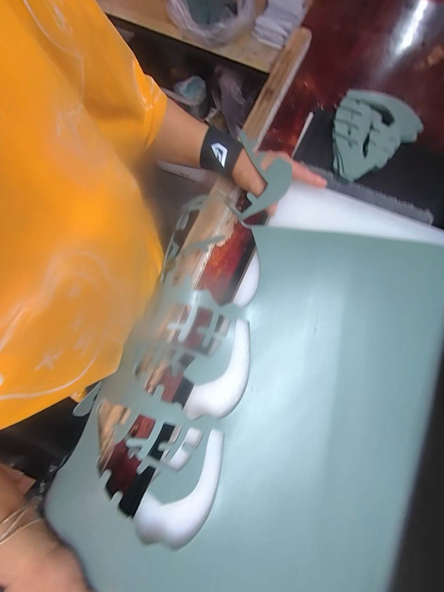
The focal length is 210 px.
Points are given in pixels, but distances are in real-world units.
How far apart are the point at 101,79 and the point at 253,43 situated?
2.923ft

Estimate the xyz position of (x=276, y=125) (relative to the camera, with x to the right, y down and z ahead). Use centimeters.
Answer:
(10.2, -32.1, 38.9)

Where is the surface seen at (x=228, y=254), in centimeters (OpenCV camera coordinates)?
(1.1, -6.9, 34.3)

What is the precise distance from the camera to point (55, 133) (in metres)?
0.130

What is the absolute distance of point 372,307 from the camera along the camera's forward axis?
36.5cm

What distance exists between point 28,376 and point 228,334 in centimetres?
18.6

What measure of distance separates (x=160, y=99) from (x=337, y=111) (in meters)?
0.309

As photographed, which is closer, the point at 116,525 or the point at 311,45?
the point at 116,525

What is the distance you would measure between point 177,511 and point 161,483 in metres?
0.034

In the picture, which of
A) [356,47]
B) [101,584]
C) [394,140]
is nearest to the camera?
[101,584]

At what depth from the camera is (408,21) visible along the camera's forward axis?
1.440ft

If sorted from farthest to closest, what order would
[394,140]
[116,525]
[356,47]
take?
[356,47]
[394,140]
[116,525]

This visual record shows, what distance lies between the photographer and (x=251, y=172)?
0.957 feet

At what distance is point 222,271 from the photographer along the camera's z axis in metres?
0.338

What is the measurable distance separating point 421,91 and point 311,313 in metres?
0.476

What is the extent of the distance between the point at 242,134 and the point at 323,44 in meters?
0.386

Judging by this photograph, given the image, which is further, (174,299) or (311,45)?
(311,45)

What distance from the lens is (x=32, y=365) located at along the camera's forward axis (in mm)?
151

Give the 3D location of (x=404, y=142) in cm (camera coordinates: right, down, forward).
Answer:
(31.3, -26.4, 35.5)

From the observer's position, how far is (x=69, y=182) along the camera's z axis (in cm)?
14.2

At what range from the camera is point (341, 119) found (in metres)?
0.360

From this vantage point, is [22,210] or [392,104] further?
[392,104]

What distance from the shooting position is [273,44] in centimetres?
71.1
